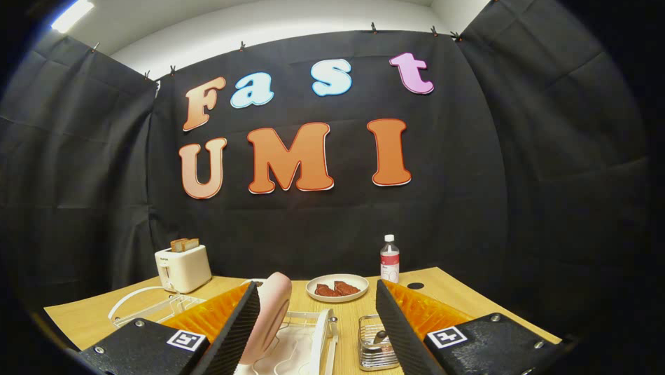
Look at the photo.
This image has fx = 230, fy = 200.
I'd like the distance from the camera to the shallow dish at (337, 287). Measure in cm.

65.8 centimetres

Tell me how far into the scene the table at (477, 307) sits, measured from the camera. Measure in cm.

39.8 centimetres

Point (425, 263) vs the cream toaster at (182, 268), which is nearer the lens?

the cream toaster at (182, 268)

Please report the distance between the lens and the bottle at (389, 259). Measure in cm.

65.0 centimetres

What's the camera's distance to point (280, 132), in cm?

91.9 centimetres

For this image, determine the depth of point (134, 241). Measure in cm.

77.3 centimetres

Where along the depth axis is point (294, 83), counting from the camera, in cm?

94.1 centimetres

